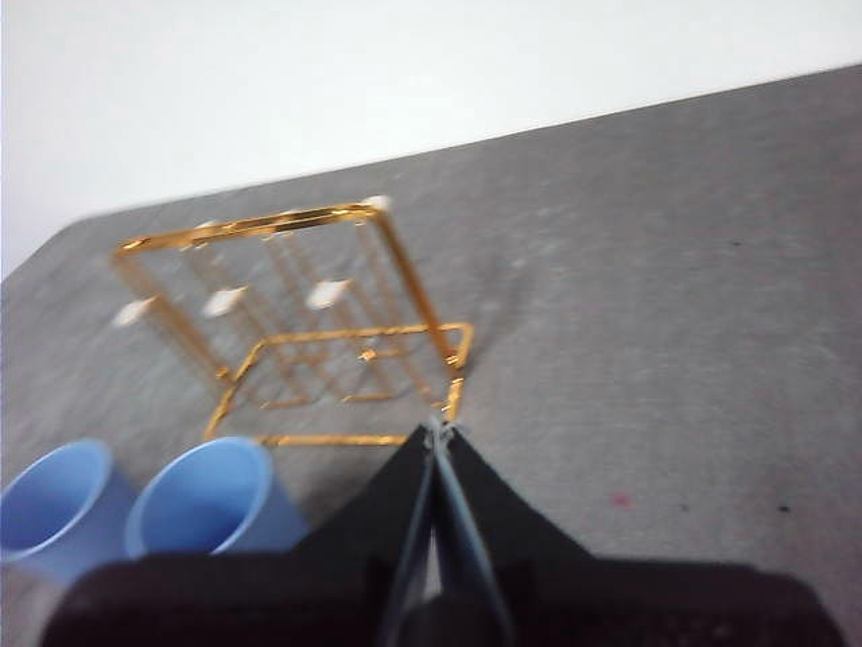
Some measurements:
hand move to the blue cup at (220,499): Left 14.2 centimetres; down 17.4 centimetres; forward 21.8 centimetres.
